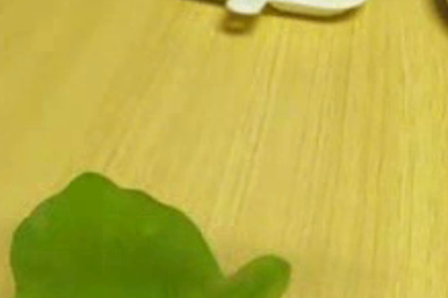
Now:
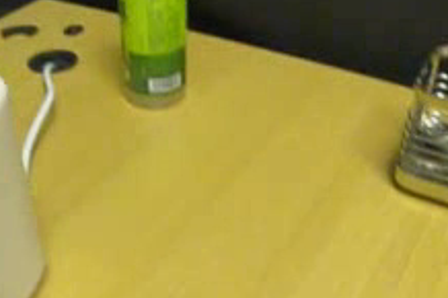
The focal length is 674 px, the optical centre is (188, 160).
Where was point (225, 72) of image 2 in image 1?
out of view
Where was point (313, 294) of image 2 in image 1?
out of view
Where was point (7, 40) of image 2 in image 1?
out of view
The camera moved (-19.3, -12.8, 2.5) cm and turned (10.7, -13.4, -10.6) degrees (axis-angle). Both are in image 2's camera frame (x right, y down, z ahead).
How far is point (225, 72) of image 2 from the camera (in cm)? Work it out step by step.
In image 1: out of view, so can't triangulate
Depth by eye ≈ 70.9 cm
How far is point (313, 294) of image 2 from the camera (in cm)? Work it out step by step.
In image 1: out of view, so can't triangulate
Depth by eye ≈ 43.8 cm
